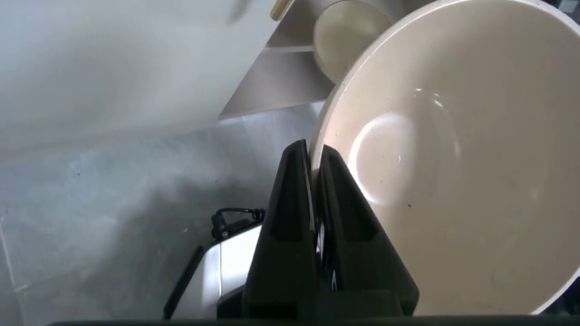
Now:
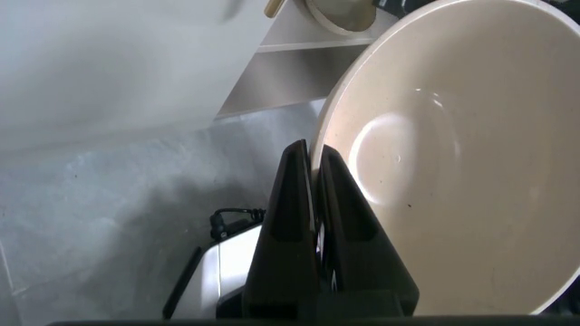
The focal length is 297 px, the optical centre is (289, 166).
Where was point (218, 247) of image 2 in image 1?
[220, 246]
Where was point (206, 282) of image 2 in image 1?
[207, 282]
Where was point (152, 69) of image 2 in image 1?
[158, 69]
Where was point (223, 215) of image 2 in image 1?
[224, 214]
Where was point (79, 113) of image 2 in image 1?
[84, 112]
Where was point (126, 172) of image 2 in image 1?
[128, 171]
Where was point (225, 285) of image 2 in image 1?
[225, 285]
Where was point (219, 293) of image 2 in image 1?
[220, 293]
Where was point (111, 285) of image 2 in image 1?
[111, 283]
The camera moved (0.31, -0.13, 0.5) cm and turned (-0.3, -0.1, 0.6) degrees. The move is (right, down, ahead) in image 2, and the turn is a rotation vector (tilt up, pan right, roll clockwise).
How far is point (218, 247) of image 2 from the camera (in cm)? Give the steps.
Match in image 1: (220, 246)
Lens distortion: small
Corrected for the turn = (220, 246) rotated by (0.3, 0.1, -0.6) degrees = (221, 245)
Disparity in x = 221 − 218 = 3 px, too small to triangulate
Depth ≈ 51.6 cm
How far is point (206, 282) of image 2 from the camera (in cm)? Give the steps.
Match in image 1: (207, 282)
Lens distortion: small
Corrected for the turn = (207, 282) rotated by (0.3, 0.1, -0.6) degrees = (209, 281)
Disparity in x = 209 − 206 = 3 px, too small to triangulate
Depth ≈ 49.7 cm
